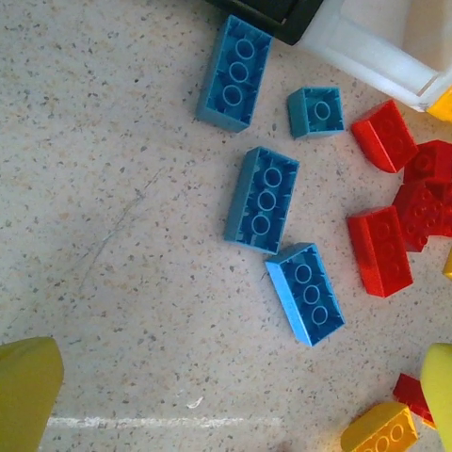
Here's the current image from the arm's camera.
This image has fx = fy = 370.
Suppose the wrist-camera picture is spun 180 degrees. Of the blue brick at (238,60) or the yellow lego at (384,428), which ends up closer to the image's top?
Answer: The yellow lego
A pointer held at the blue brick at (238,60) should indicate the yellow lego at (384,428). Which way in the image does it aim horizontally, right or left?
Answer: Right
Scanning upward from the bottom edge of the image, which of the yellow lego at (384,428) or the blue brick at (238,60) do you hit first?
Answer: The yellow lego
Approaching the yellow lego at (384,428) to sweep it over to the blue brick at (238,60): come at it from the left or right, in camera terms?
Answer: Right
